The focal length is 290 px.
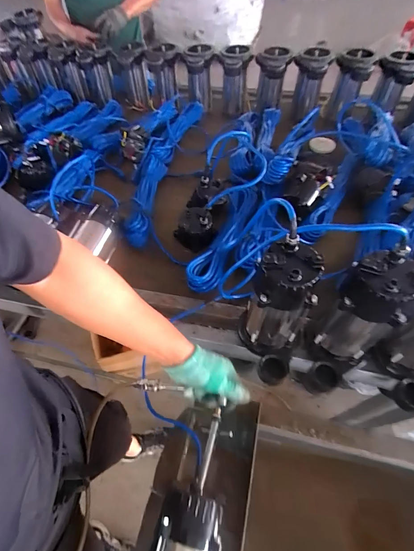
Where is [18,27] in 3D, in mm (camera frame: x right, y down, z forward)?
(-711, -913, 1168)

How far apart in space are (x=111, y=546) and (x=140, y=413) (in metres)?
0.460

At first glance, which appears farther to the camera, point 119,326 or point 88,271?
point 119,326

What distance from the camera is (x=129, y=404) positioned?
1.208 meters

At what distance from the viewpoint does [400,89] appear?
3.386ft

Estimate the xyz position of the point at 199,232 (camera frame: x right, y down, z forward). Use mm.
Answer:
(-22, -100, 736)

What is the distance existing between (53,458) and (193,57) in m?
1.183

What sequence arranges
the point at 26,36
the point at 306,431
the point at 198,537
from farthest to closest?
1. the point at 26,36
2. the point at 306,431
3. the point at 198,537

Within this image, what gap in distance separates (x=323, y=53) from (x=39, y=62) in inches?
42.11

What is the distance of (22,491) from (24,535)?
5.4 cm

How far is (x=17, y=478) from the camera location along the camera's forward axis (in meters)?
0.242

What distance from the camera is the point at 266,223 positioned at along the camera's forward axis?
74.2 cm

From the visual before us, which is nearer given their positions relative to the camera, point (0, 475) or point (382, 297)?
point (0, 475)

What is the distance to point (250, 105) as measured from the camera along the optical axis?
1225 mm

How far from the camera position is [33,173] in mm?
856

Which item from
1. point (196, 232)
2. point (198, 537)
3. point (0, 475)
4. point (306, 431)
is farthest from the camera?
point (196, 232)

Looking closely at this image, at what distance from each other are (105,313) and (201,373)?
169mm

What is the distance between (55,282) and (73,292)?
0.025 metres

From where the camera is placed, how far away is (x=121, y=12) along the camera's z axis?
1.231 meters

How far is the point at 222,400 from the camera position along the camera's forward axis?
0.458 metres

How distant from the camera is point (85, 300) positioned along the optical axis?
37.0 cm

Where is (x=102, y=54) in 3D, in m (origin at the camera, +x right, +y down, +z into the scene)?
(-0.384, -0.783, 1.133)

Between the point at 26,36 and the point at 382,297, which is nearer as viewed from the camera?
the point at 382,297
